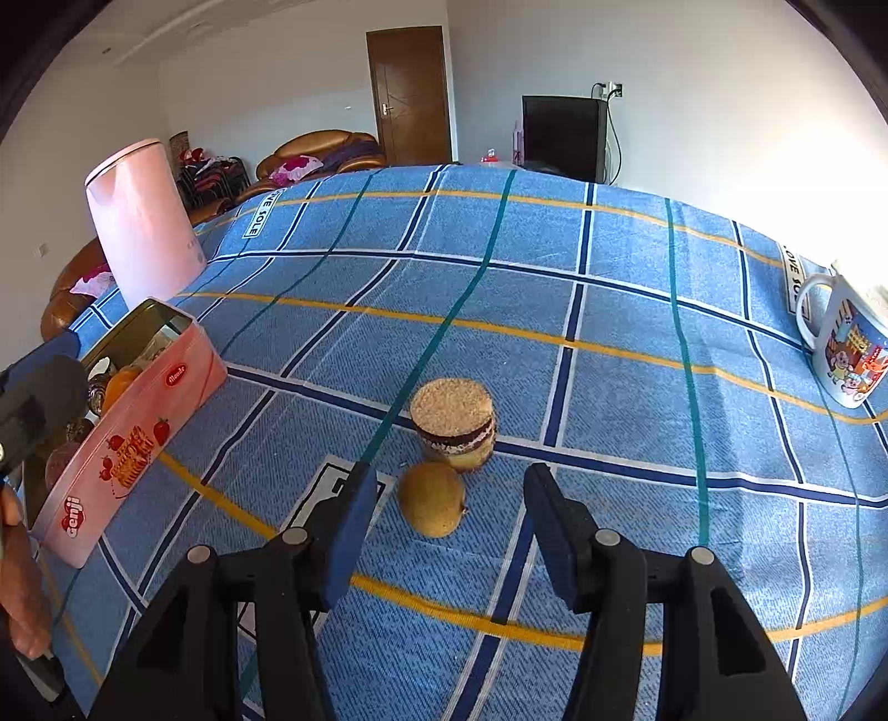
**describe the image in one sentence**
A black gripper reaches toward a round brown fruit and a small layered cake on a blue plaid cloth, with a pink tin, a pink cylinder and a cartoon mug around them and a living room behind.

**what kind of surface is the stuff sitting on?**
It's a surface covered with a blue plaid cloth with yellow, green, navy and white lines.

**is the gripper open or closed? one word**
Open

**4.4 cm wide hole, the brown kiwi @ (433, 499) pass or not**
Yes.

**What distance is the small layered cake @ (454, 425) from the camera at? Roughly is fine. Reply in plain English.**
The z-distance from the camera to the small layered cake @ (454, 425) is 13 cm.

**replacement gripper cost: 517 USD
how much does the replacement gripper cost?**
517 USD

